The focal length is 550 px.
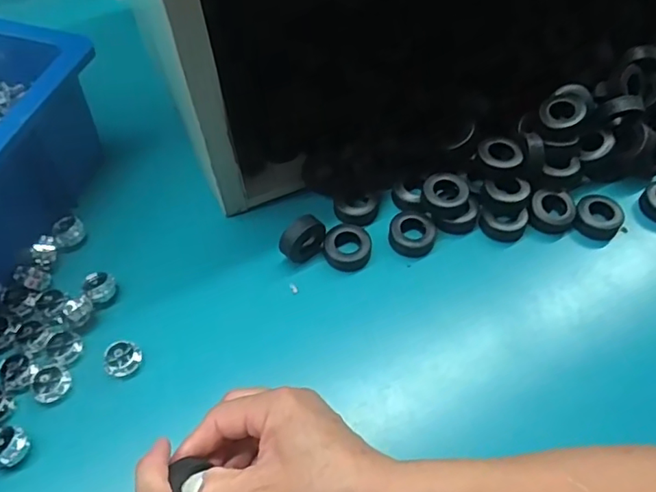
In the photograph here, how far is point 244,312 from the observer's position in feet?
1.40

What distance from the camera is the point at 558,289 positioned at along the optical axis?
437 mm

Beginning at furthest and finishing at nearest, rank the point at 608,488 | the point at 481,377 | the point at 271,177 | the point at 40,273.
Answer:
the point at 271,177 → the point at 40,273 → the point at 481,377 → the point at 608,488

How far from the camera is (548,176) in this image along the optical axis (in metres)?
0.47

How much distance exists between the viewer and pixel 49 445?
0.37 metres

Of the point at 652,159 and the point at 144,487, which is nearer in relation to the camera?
the point at 144,487

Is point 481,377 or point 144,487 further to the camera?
point 481,377

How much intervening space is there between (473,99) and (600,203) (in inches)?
5.83

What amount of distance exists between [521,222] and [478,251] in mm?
44

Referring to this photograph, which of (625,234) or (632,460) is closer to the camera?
(632,460)

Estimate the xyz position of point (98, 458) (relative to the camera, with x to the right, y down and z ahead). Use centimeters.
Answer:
(-14.9, 13.9, 36.5)

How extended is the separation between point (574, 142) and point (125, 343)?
40.3 centimetres

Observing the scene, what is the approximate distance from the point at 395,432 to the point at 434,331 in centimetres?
8.3

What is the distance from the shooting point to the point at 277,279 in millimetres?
443

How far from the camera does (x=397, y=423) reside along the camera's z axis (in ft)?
1.22

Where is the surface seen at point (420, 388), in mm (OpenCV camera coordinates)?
(65, 100, 386)

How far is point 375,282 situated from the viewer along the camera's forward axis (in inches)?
17.29

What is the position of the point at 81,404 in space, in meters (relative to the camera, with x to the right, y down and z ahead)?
(-0.169, 0.109, 0.385)

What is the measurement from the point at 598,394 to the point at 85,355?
374 millimetres

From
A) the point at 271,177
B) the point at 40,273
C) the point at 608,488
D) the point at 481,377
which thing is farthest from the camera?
the point at 271,177

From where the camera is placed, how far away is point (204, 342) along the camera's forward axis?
1.353 ft

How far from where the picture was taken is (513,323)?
414 mm

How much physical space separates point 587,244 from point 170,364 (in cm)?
35.7
